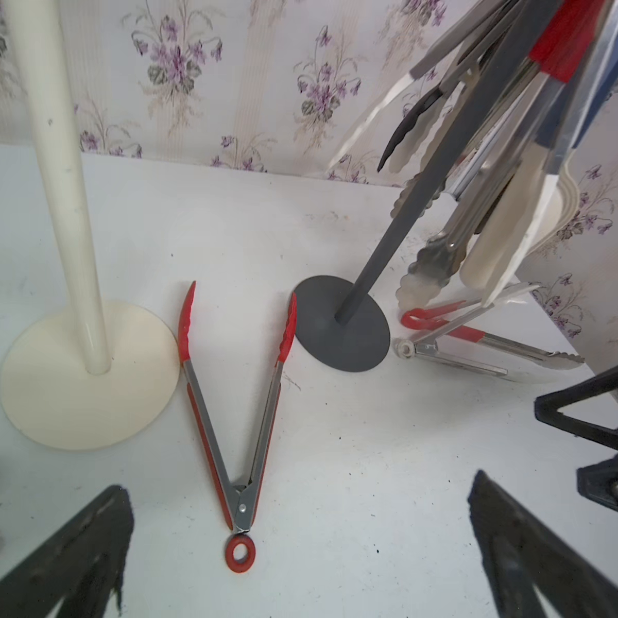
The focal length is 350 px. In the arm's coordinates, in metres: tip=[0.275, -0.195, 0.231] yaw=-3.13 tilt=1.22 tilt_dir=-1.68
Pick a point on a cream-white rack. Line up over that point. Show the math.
Cream-white rack: pixel (71, 215)
Where the gripper would land: (208, 585)
Error right in the image ~ -0.118 m
Error up in the image ~ 0.134 m
Image right, in the arm's axes = (cos(yaw), sin(yaw)) = (cos(-3.13), sin(-3.13)) = (-1.000, -0.012)
Image up, in the arm's axes = (-sin(yaw), cos(yaw)) = (0.012, -1.000)
Move = error right * image right + error up * image up = -0.118 * (-1.000, -0.012) + 0.134 * (0.012, -1.000) = (0.120, -0.133) m
Target = tip + move = (0.275, -0.195) + (0.120, -0.133) = (0.395, -0.328) m
Length of the move = sqrt(0.120**2 + (-0.133)**2) = 0.179 m
Lined up before moving (within 0.02 m)? 0.179 >= 0.02, so no
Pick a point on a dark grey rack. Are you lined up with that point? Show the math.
Dark grey rack: pixel (341, 331)
Where the gripper would land: (208, 585)
Error right in the image ~ 0.120 m
Error up in the image ~ 0.238 m
Image right, in the arm's axes = (cos(yaw), sin(yaw)) = (cos(-3.13), sin(-3.13)) = (-1.000, -0.012)
Image up, in the arm's axes = (-sin(yaw), cos(yaw)) = (0.012, -1.000)
Move = error right * image right + error up * image up = 0.120 * (-1.000, -0.012) + 0.238 * (0.012, -1.000) = (-0.117, -0.239) m
Target = tip + move = (0.275, -0.195) + (-0.117, -0.239) = (0.158, -0.434) m
Length of the move = sqrt((-0.117)**2 + (-0.239)**2) = 0.266 m
Lined up (within 0.02 m)? 0.266 >= 0.02, so no
